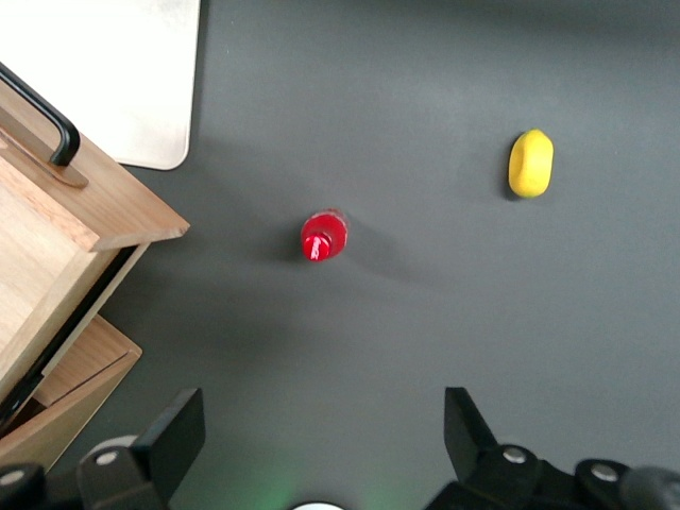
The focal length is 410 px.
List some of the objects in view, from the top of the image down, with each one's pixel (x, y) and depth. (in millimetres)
- white metal tray: [122, 71]; 549 mm
- yellow plastic object: [530, 159]; 502 mm
- wooden drawer cabinet: [70, 233]; 274 mm
- red bottle: [324, 235]; 399 mm

